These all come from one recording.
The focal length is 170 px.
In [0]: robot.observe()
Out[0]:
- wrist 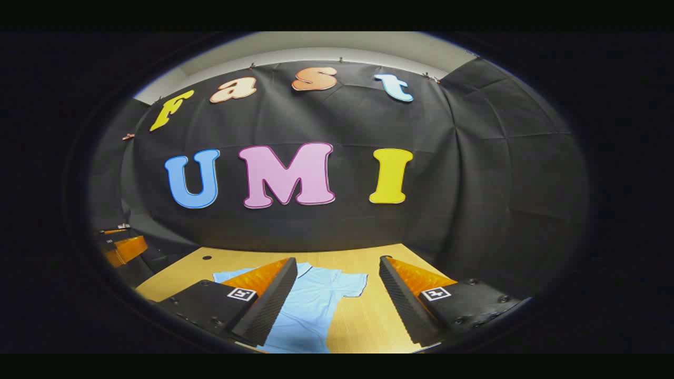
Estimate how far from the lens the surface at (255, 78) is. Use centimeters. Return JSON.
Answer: {"answer_cm": 57.0}
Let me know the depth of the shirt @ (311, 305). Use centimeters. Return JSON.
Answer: {"answer_cm": 40.9}
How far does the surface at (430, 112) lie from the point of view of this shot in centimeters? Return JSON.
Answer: {"answer_cm": 71.4}
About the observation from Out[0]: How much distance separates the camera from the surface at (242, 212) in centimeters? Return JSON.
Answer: {"answer_cm": 66.1}
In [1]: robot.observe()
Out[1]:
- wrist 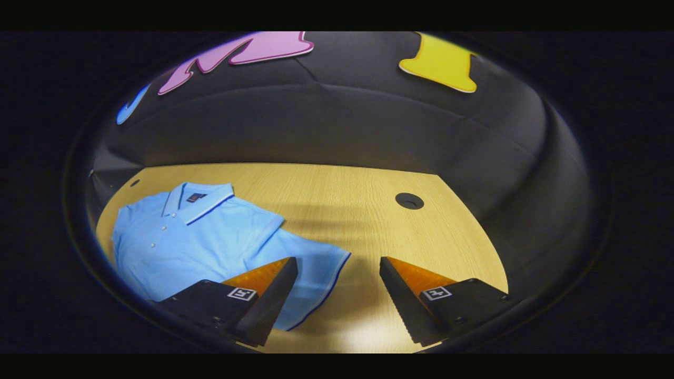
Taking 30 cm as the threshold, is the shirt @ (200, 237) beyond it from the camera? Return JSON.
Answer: {"answer": false}
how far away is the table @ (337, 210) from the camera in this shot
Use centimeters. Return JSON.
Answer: {"answer_cm": 27.6}
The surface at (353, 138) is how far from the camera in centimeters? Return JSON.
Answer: {"answer_cm": 33.8}
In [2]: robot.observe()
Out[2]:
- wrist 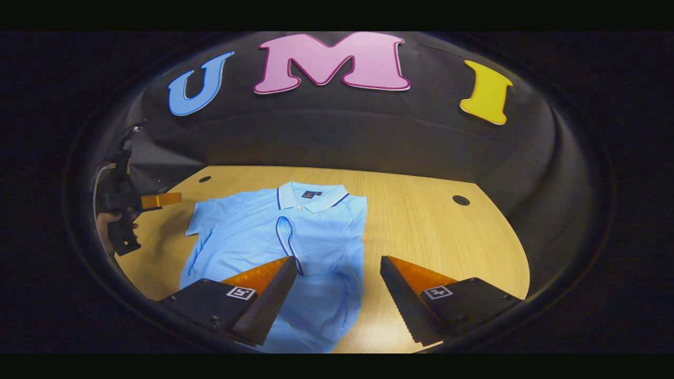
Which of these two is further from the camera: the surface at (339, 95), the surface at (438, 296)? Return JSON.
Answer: {"answer": "surface at (339, 95)"}
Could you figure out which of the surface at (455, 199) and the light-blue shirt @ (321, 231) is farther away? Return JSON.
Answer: {"answer": "surface at (455, 199)"}
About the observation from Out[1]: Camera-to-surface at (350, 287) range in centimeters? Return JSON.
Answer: {"answer_cm": 16.7}
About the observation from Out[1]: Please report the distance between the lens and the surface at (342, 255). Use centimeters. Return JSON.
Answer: {"answer_cm": 19.2}
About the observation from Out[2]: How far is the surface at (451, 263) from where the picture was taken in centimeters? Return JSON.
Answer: {"answer_cm": 24.5}
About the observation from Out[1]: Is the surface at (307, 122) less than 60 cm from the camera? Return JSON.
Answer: {"answer": true}
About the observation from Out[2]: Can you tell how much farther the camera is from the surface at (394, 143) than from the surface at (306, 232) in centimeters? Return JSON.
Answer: {"answer_cm": 12.6}
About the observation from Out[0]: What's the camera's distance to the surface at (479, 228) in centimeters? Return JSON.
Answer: {"answer_cm": 68.2}
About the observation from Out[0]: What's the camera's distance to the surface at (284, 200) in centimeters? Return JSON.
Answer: {"answer_cm": 67.2}
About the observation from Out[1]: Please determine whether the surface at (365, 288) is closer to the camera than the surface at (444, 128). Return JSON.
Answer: {"answer": true}
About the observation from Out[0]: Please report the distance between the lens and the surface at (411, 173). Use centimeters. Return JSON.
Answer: {"answer_cm": 75.3}
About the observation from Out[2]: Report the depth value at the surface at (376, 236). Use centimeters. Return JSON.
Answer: {"answer_cm": 31.7}
